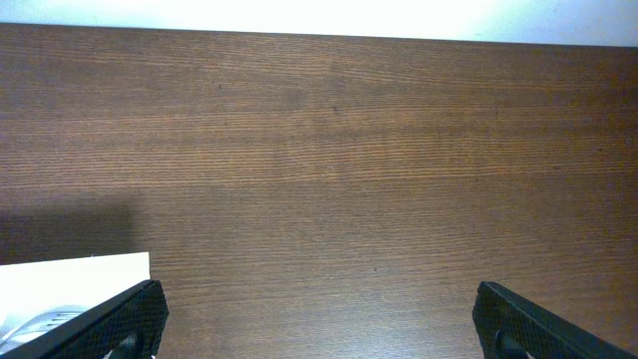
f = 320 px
Q1. What depth would a depth sensor at the camera report for point (62, 98)? Reply in plain English.
A1. About 28.5 cm.

Q2. For this image, determine the depth of point (368, 204). Reply in plain English.
A2. Maybe 31.3 cm.

Q3. Distance of point (460, 326) from the lens? Reply in plain English.
A3. It's about 30.9 cm away.

Q4. Tell me which of point (384, 91) and point (152, 202) is more distant from the lens. Reply in plain English.
A4. Point (384, 91), it's more distant.

Q5. From this vantage point, how far off is point (70, 227)? Reply in plain English.
A5. Somewhere near 27.1 cm.

Q6. What's the depth of point (118, 91) in this frame? Reply in plain English.
A6. About 29.3 cm.

Q7. How far apart, point to point, are point (70, 227) and point (460, 326)? Reply in plain English.
A7. Close to 36.3 cm.

